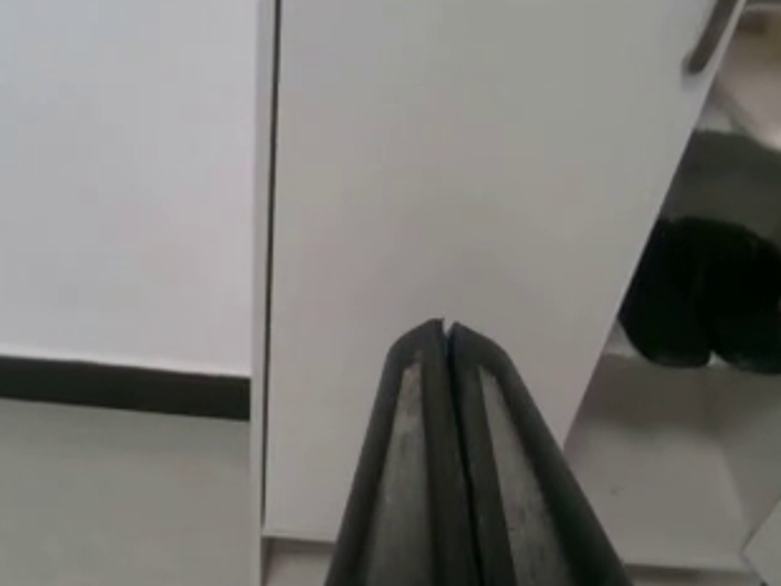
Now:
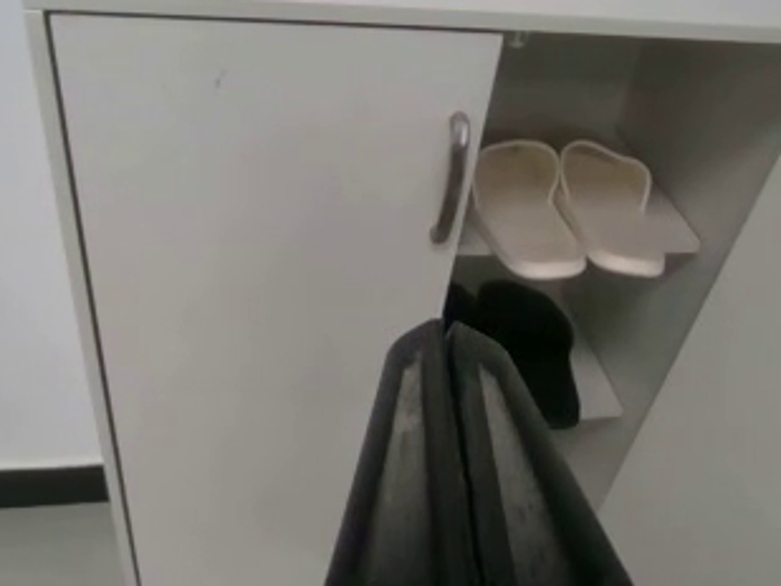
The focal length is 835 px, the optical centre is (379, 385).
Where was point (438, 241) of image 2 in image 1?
[691, 72]
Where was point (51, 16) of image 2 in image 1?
out of view
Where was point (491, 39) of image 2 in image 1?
out of view
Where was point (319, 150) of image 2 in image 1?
out of view
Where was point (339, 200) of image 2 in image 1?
out of view
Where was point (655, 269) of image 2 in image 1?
out of view
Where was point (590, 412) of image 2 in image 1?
out of view
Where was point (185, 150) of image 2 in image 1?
out of view
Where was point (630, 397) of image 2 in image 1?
out of view
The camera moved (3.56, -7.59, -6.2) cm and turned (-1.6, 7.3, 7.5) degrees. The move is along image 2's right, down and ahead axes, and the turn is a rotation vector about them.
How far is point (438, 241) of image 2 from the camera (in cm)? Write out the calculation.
Same point in image 1: (691, 72)
Lens distortion: small
Corrected for the turn = (691, 72) rotated by (1.6, -7.3, -7.5) degrees = (534, 26)
Parallax in y = 26 − 241 = -215 px
Pixels from centre = 26 − 385 = -359 px
Depth = (focal length × move down − pixels from centre × move ahead) ÷ parallax = (835 × (-7.59) − (-359) × (-6.2)) ÷ (-215) = (-6337.65 − 2225.8) ÷ (-215) = -8563.45 ÷ (-215) = 39.8 cm
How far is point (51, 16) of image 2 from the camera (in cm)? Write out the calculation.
Same point in image 1: out of view, so can't triangulate
Estimated depth ≈ 28.8 cm
